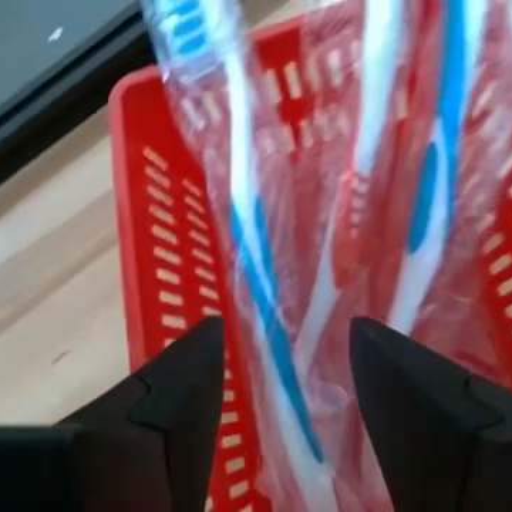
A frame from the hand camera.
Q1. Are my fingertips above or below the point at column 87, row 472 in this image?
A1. Above.

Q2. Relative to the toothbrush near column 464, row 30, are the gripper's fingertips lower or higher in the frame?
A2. Lower.

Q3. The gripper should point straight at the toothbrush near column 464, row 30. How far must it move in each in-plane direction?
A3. Right by 4.4 cm, then up by 7.0 cm.

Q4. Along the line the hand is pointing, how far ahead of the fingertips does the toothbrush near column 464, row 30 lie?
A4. Around 3.0 cm.

